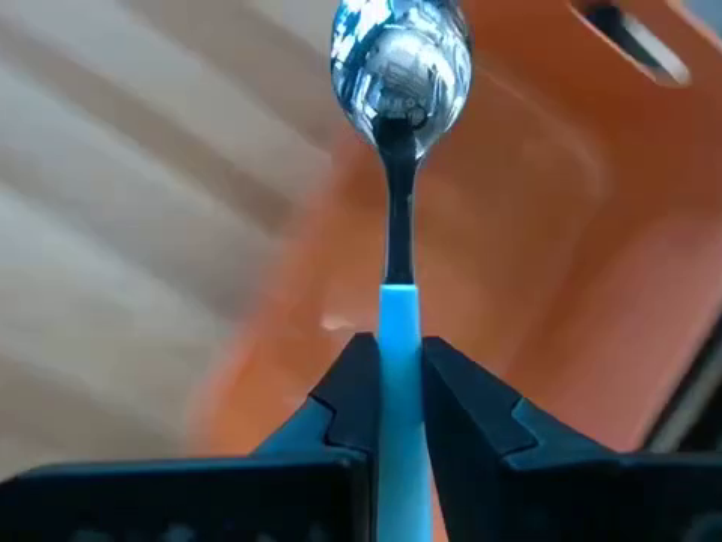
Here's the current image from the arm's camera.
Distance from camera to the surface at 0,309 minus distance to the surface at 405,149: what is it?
94 millimeters
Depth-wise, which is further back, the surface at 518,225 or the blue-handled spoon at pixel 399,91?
The surface at 518,225
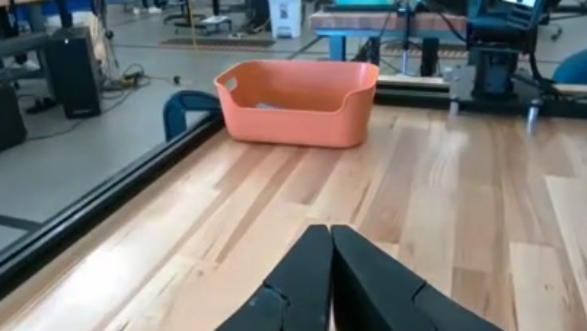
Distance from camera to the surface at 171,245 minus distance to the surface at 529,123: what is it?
-235 millimeters
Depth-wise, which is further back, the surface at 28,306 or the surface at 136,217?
The surface at 136,217
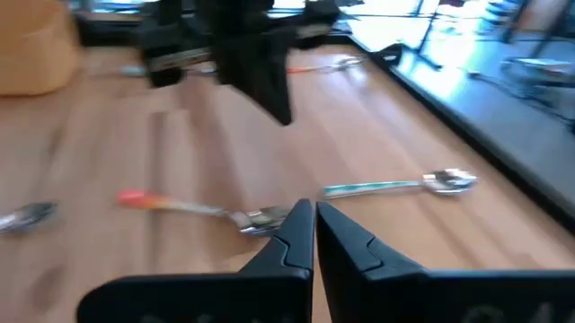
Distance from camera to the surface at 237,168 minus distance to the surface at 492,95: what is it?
-2303 millimeters
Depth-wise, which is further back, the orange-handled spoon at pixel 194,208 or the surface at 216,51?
The orange-handled spoon at pixel 194,208
